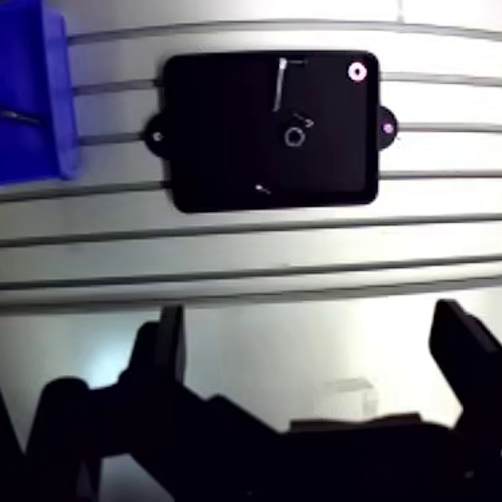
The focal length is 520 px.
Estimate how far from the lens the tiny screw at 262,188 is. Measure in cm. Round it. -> Looks like 49 cm.
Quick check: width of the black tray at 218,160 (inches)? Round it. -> I'd put it at 6 in.
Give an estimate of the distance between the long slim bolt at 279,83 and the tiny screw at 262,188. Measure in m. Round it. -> I'd say 0.10 m.
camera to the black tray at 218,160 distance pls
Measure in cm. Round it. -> Maybe 48 cm.
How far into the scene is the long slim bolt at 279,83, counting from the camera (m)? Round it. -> That's 0.45 m.
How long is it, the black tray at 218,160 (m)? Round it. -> Around 0.24 m long.
